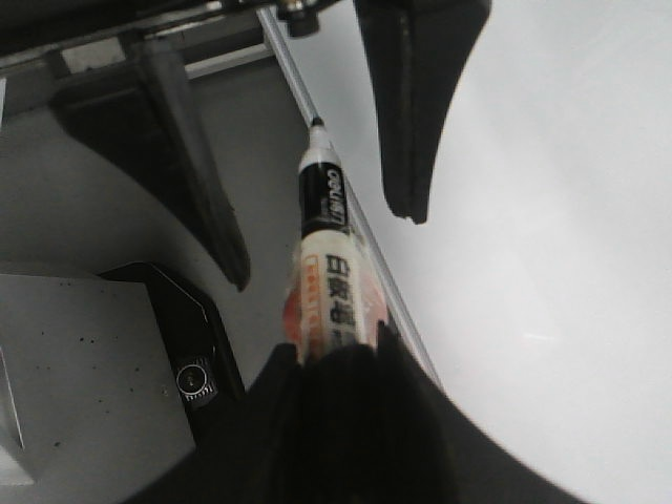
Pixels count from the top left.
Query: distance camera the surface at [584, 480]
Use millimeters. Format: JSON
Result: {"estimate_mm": 343}
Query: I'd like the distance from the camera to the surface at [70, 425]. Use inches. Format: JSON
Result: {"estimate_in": 22.8}
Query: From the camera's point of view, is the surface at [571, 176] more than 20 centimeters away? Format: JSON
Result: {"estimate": true}
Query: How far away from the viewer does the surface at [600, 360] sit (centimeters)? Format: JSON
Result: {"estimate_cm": 32.6}
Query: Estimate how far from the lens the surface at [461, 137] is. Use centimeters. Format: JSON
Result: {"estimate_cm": 37.9}
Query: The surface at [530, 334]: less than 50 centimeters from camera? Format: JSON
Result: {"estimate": true}
